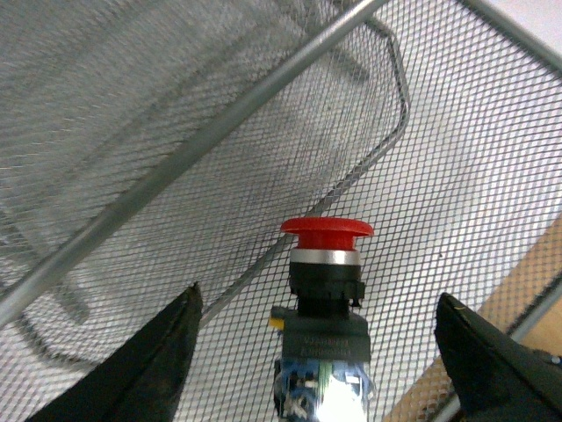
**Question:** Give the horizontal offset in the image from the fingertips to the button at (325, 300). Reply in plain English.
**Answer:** The off-center distance of the button at (325, 300) from the gripper centerline is 0.7 cm to the right.

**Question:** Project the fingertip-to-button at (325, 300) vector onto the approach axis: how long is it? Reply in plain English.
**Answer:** The approach depth from the fingertips to the button at (325, 300) is about 1.6 cm.

